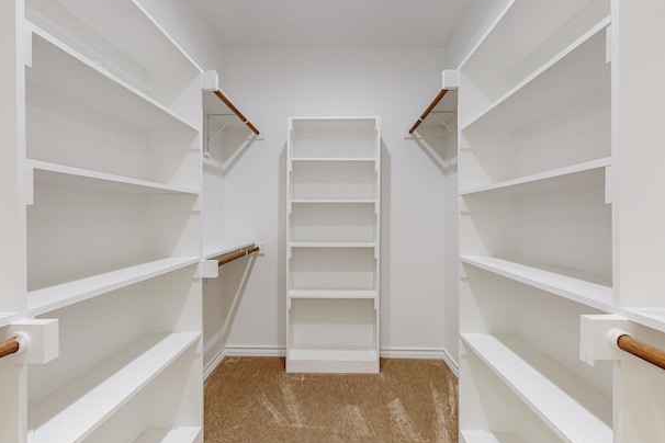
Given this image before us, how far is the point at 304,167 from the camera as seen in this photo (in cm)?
269

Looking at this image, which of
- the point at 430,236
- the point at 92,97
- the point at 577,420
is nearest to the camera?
the point at 577,420

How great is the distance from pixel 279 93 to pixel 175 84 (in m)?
1.23

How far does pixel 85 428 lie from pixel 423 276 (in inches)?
90.9

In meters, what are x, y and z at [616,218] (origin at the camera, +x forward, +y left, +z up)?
(0.77, -0.63, 0.01)

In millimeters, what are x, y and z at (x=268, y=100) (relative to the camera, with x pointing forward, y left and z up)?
(2770, 520, 980)

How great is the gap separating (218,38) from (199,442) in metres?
2.65

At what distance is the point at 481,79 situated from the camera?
5.48 feet

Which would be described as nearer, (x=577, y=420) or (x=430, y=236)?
(x=577, y=420)

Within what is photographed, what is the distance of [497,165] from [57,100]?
1.80m

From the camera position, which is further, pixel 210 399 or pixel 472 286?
pixel 210 399

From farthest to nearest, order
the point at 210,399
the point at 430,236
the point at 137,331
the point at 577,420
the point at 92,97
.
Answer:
the point at 430,236
the point at 210,399
the point at 137,331
the point at 92,97
the point at 577,420

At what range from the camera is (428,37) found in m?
2.60

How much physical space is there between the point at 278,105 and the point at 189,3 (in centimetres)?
89

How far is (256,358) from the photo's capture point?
9.04 ft

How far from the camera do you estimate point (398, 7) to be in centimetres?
224

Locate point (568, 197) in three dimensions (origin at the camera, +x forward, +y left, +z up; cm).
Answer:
(129, -88, 9)

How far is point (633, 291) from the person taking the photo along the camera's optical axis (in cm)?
76

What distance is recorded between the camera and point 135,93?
1163 millimetres

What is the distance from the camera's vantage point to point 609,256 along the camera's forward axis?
1103 millimetres

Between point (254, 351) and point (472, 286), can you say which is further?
point (254, 351)

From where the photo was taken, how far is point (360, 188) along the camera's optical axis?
2.71 meters

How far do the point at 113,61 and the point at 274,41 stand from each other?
155 centimetres
